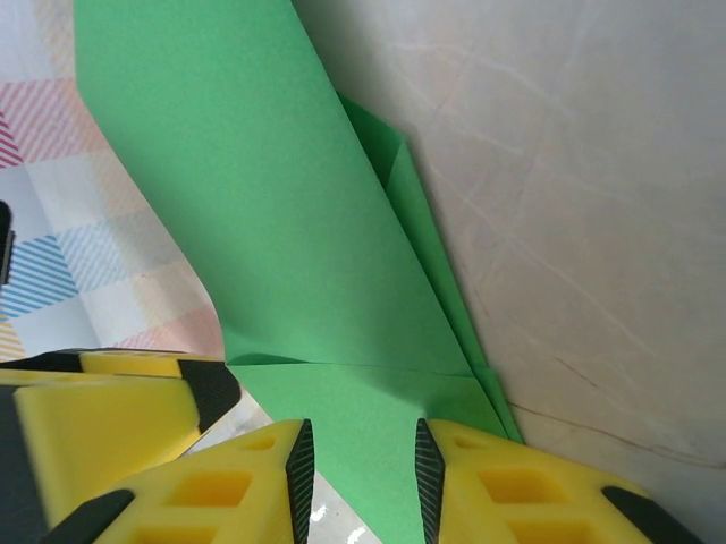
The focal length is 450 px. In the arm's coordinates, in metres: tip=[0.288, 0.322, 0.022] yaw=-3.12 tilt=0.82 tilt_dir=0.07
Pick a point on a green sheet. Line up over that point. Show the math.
Green sheet: pixel (216, 104)
Going straight down, the gripper lands at: (393, 419)
Gap right in the picture ~ -0.050 m
Gap up in the picture ~ 0.062 m
Picture right, in the arm's axes = (cos(yaw), sin(yaw)) = (cos(-3.12), sin(-3.12)) = (-1.000, -0.022)
Picture up, in the arm's axes = (-sin(yaw), cos(yaw)) = (0.022, -1.000)
Move = gap right * picture right + gap up * picture up = -0.050 * (-1.000, -0.022) + 0.062 * (0.022, -1.000) = (0.051, -0.061) m
New position = tip + move = (0.288, 0.322) + (0.051, -0.061) = (0.339, 0.261) m
Distance to move = sqrt(0.051**2 + (-0.061)**2) = 0.080 m
Already lined up (within 0.02 m)? 0.080 >= 0.02, so no
